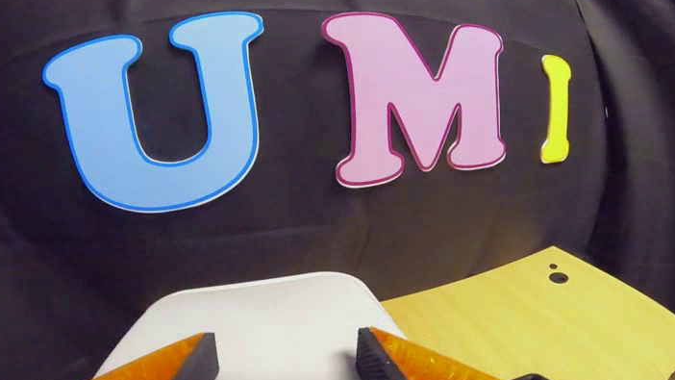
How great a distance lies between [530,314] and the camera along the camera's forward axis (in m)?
0.538

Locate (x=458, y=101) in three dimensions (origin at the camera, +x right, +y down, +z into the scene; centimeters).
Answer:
(21.4, -17.2, 48.7)

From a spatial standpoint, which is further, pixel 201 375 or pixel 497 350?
pixel 497 350

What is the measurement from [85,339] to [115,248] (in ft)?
0.982

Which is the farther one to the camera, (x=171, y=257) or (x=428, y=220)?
(x=428, y=220)

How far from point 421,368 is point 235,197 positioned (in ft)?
1.289

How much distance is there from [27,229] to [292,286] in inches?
19.23

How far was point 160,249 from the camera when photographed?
43.1 cm

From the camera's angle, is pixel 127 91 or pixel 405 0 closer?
pixel 127 91

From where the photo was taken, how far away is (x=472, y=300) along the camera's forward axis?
0.625 m

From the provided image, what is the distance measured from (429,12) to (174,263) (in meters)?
0.649

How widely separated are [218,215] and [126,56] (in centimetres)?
30.6

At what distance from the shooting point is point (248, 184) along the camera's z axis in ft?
1.435

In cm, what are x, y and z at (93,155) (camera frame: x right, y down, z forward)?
(-34.4, -6.3, 33.7)

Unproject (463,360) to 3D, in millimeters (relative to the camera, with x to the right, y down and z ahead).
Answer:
(248, 340, 448)

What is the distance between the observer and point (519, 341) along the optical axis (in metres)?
0.464

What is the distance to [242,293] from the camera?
270mm

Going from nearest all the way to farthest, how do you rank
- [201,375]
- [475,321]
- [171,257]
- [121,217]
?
[201,375], [121,217], [171,257], [475,321]

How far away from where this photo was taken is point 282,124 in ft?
1.381

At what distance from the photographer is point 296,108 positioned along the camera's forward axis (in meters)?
0.418

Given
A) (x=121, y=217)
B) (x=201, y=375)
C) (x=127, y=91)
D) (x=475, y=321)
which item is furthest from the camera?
(x=475, y=321)

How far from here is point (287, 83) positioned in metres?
0.401

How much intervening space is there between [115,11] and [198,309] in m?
0.463
